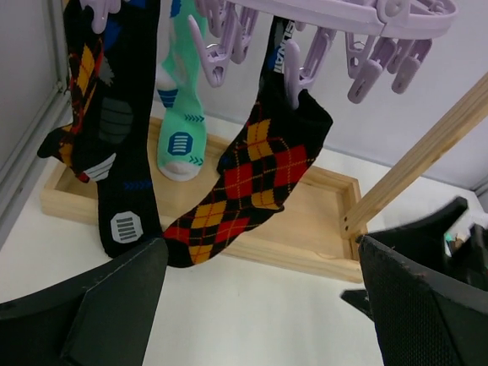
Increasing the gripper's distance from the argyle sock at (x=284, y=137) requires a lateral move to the left.
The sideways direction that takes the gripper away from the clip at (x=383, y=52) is left.
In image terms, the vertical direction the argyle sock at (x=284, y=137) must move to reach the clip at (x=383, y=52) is up.
